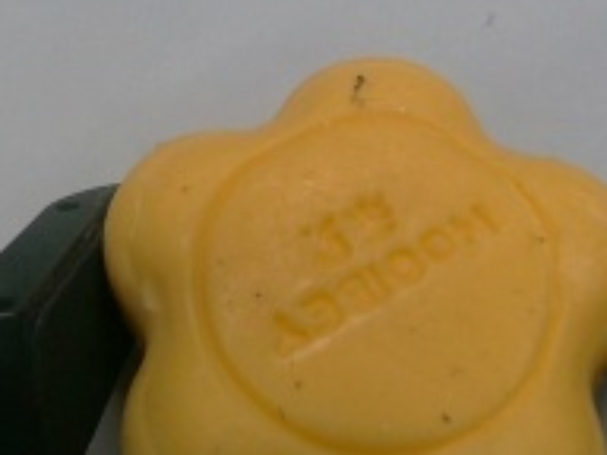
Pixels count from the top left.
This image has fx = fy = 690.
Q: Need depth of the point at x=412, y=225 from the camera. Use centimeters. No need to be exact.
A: 7
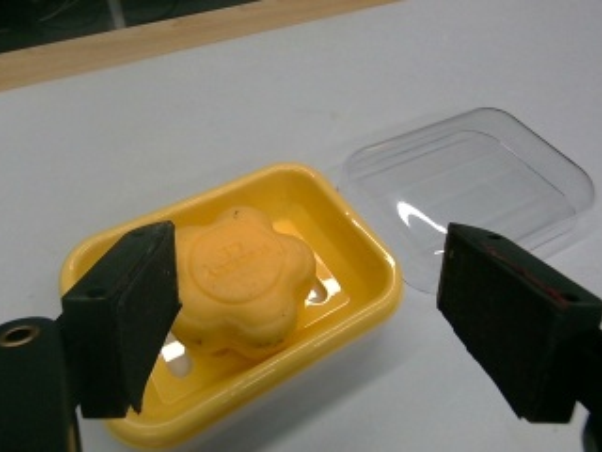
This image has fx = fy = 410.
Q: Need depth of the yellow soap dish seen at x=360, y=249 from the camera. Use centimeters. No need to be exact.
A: 19
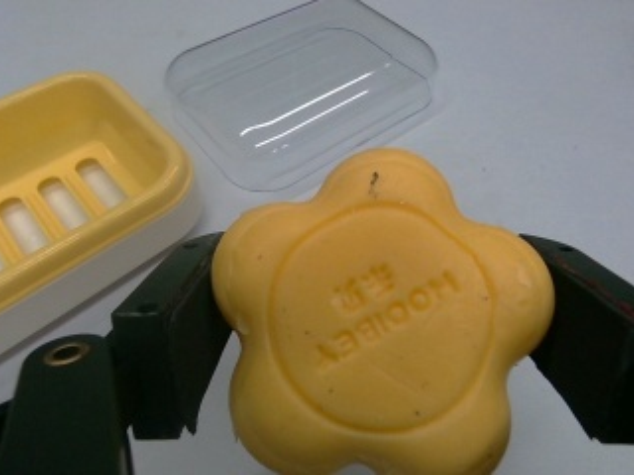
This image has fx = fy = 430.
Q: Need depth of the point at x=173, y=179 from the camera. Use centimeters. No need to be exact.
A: 16
